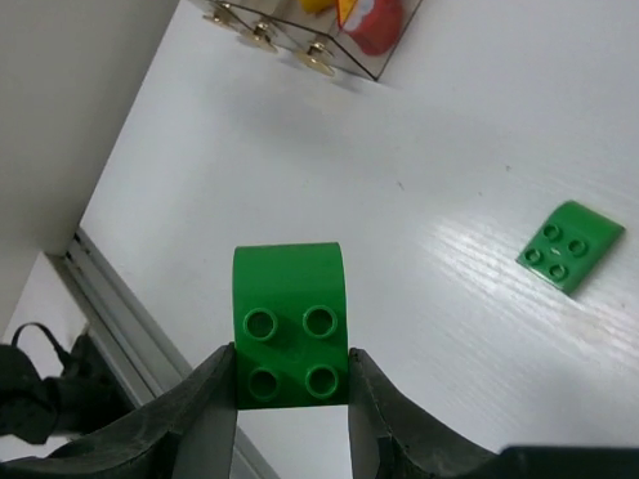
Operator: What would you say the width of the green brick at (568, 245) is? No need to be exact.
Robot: ~3 cm
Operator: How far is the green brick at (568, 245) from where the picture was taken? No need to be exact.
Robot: ~27 cm
